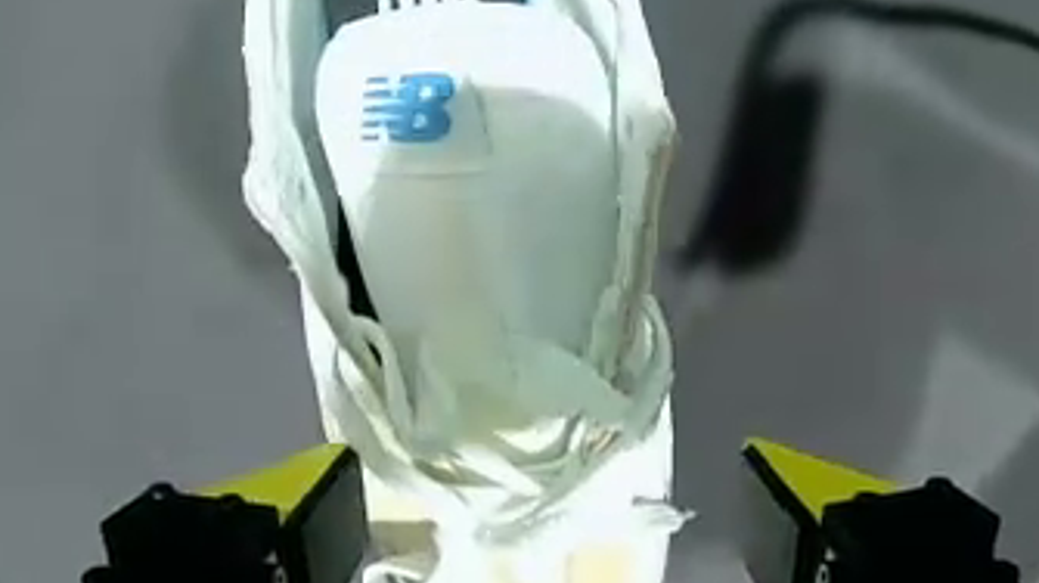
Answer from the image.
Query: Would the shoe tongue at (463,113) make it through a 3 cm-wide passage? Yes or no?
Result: no
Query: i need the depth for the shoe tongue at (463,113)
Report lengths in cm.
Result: Estimated at 11.4 cm.
